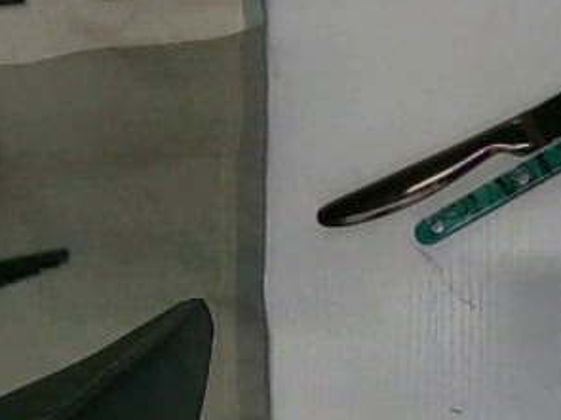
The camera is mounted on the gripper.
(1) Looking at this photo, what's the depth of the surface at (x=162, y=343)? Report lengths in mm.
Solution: Approximately 121 mm.
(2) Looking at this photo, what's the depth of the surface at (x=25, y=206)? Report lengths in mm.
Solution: Approximately 435 mm.
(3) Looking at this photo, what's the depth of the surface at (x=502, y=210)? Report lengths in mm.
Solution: Approximately 334 mm.
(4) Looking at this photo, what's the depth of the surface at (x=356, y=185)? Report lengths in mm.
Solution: Approximately 365 mm.
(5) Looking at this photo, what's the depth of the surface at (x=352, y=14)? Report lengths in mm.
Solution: Approximately 375 mm.
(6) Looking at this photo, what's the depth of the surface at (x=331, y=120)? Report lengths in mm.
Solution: Approximately 374 mm.
